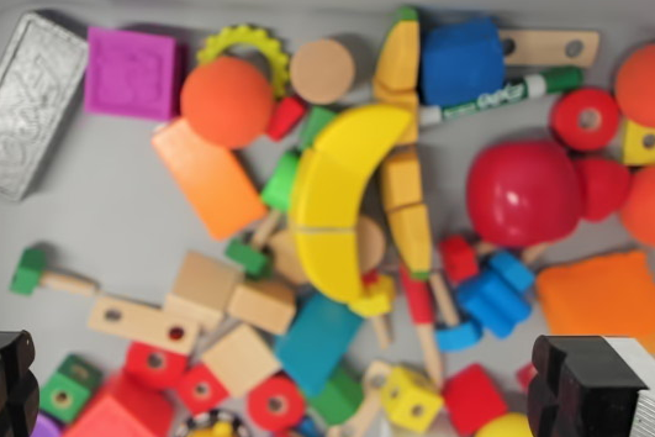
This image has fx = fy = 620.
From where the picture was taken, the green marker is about 45.7 centimetres away.
